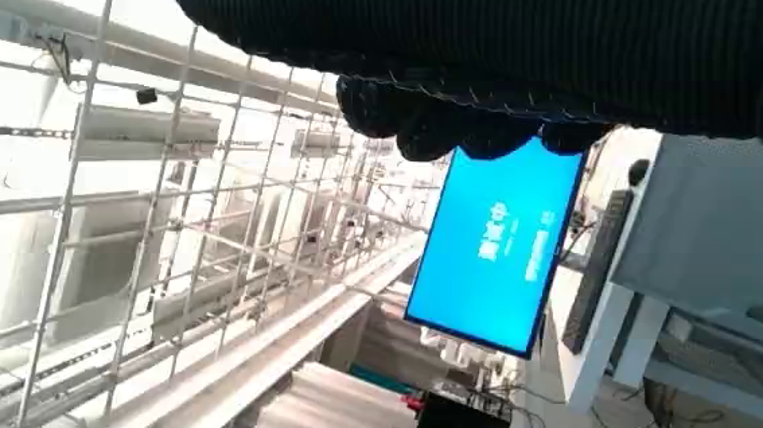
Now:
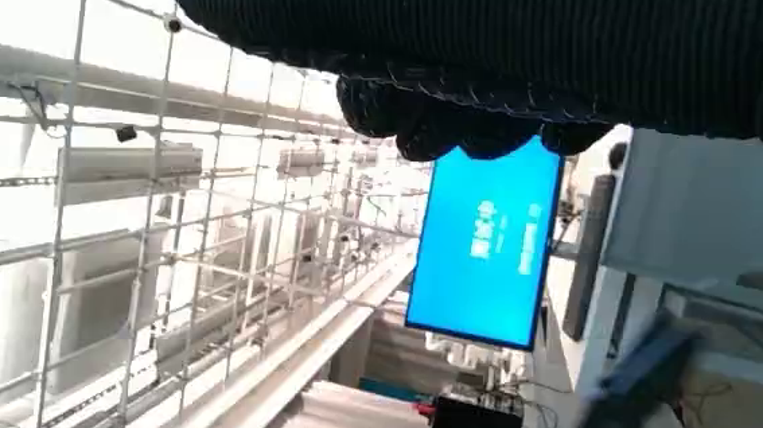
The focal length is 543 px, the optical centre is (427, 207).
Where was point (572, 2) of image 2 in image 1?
on the gripper
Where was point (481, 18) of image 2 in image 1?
on the gripper
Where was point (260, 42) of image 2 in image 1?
on the gripper
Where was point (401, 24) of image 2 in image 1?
on the gripper
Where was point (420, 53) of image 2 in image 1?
on the gripper
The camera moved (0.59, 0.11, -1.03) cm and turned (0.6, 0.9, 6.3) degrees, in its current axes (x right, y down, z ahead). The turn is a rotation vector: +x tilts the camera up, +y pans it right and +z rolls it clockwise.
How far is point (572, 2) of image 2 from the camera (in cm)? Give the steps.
In image 1: it moves with the camera, so can't triangulate
Depth ≈ 5.5 cm
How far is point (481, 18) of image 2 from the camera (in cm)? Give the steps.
In image 1: it moves with the camera, so can't triangulate
Depth ≈ 5.8 cm
